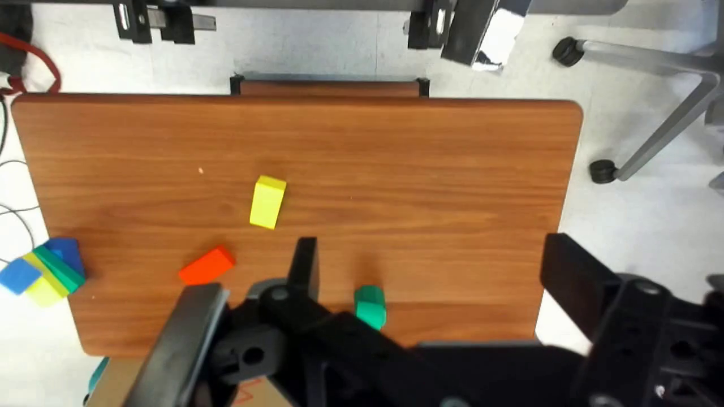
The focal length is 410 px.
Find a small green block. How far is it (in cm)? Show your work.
Position in the image: (373, 304)
Endpoints: (355, 307), (385, 307)
Size in the image = 385 - 355 = 30 px
Physical size: about 3.4 cm
Depth = focal length * physical size / size in the image = 410 * 3.4 / 30 = 46.5 cm
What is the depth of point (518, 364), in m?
0.089
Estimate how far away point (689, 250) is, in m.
1.425
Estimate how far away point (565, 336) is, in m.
1.526
